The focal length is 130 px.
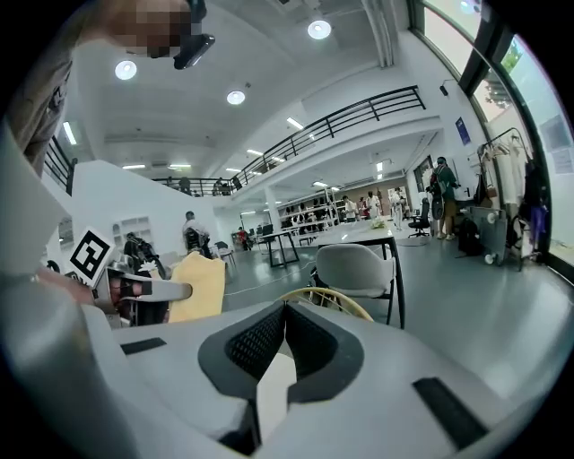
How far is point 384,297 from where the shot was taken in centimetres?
65.1

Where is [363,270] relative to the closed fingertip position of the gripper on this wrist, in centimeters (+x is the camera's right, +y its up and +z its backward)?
(33.9, -11.2, -45.0)

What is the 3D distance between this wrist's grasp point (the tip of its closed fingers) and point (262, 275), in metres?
2.594

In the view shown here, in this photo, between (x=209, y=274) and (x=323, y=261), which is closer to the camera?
(x=209, y=274)

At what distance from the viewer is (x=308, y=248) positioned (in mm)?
3929

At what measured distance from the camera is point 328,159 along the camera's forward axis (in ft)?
10.015

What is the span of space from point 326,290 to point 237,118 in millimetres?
6123

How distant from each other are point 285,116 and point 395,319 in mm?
6509

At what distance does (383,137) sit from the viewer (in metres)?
2.268

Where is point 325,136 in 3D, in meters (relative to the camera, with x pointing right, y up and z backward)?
(0.961, 2.605, -3.158)

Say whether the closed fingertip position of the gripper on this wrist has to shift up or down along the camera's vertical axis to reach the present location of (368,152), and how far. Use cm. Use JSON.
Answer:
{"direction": "up", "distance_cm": 244.2}

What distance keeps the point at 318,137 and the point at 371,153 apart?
1686 millimetres

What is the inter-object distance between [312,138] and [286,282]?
3.976m

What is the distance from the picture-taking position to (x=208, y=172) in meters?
6.700

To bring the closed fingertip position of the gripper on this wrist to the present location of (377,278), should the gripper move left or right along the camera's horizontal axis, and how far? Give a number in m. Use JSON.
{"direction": "right", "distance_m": 0.420}

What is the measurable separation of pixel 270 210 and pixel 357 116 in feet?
12.238

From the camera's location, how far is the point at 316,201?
4213mm

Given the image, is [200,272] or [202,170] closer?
[200,272]

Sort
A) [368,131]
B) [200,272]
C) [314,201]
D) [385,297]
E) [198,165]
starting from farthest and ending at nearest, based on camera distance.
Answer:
[198,165], [314,201], [368,131], [385,297], [200,272]

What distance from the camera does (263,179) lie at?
416.8 cm

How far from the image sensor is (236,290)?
6.682 feet

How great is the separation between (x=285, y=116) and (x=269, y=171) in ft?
9.140

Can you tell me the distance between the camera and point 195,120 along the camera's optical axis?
3.508 meters

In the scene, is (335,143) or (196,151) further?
(196,151)

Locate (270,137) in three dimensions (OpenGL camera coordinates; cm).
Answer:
(-87.8, 445.9, -554.6)

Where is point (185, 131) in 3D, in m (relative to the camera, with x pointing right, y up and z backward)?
(-4.034, 3.967, -3.774)

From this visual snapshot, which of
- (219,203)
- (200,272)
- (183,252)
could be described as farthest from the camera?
(219,203)
